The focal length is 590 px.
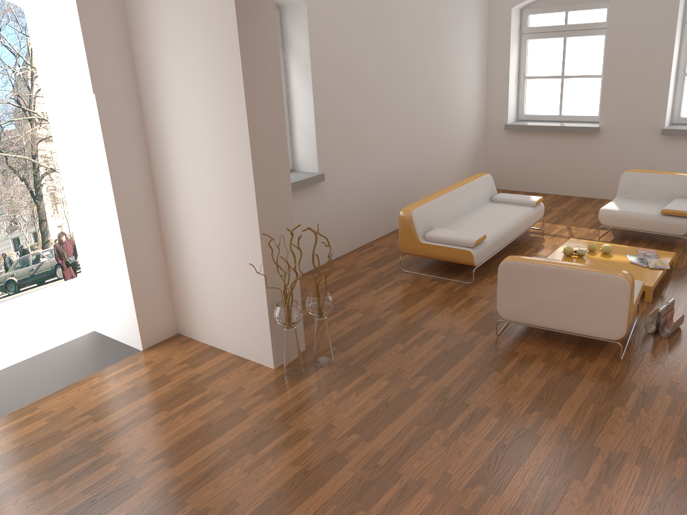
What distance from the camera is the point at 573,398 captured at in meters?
3.79

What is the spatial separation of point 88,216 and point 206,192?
1.12m

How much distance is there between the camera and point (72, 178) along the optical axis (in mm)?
4647

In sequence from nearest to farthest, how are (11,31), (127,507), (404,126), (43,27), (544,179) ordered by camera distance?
(127,507) → (43,27) → (11,31) → (404,126) → (544,179)

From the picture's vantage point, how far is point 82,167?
4503 mm

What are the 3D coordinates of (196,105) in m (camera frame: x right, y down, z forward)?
(-0.99, -1.03, 4.03)

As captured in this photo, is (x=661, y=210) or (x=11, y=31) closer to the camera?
(x=11, y=31)

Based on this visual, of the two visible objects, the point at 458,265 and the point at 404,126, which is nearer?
the point at 458,265

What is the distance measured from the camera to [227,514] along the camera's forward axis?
300cm

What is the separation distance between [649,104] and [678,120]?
51 cm

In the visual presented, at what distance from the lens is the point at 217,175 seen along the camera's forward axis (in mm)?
4105

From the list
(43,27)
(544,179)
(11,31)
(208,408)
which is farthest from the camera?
(544,179)

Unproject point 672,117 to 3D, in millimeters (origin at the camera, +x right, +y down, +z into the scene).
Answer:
(4336, -1852, 7839)

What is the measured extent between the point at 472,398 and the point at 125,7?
3.59 meters

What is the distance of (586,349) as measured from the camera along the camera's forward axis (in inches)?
172

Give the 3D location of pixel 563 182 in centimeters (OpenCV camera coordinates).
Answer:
(319, -109, 861)

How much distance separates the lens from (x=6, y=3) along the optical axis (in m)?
5.51

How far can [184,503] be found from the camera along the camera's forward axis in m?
3.10

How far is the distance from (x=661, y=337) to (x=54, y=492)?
4.21 metres

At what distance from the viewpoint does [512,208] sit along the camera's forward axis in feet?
22.3

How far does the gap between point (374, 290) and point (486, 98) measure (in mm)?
4627

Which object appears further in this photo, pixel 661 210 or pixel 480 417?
pixel 661 210

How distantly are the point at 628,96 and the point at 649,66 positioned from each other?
42 centimetres
